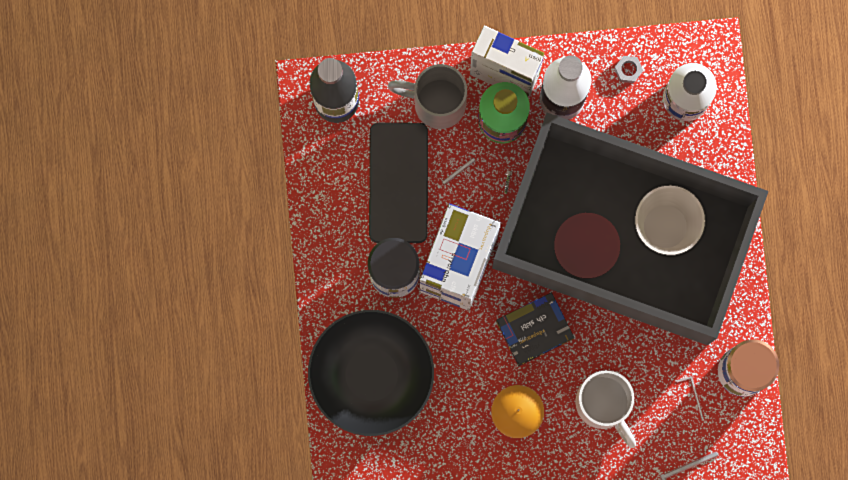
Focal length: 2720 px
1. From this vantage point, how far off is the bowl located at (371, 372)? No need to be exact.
12 ft
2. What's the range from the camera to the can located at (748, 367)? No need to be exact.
11 ft
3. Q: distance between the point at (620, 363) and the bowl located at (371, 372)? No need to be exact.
1 ft
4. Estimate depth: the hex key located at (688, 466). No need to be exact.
12 ft
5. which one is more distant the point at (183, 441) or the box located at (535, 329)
the point at (183, 441)
